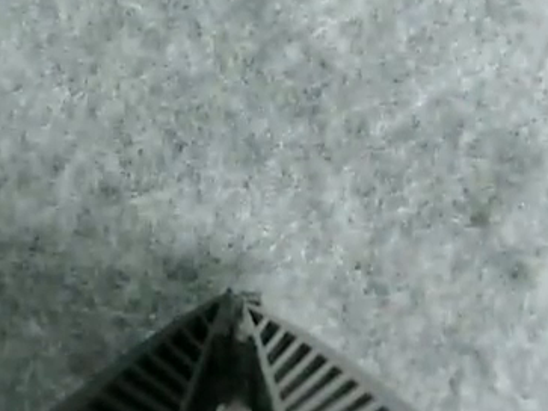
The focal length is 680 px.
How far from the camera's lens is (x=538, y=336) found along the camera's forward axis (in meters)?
0.129

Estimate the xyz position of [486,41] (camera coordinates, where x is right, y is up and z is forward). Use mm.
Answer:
(42, 32, 134)

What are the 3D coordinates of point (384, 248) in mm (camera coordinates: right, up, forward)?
(21, -8, 131)

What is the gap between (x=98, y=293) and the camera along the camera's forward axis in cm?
13.2

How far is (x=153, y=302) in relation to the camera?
0.132 metres

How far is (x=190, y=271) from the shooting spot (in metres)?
0.132

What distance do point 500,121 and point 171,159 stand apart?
65 mm

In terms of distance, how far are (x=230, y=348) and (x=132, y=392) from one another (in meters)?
0.023

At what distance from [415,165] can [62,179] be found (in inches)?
2.72

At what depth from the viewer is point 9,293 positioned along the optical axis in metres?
0.133

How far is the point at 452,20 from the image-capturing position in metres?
0.134

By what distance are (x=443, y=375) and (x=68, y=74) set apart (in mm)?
93

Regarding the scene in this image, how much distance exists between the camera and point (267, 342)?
111mm

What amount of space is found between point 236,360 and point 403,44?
0.069m

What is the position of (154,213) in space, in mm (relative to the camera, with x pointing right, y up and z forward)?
(-23, -2, 133)

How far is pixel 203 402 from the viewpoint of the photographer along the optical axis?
4.06 inches

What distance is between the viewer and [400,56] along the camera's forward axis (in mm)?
134
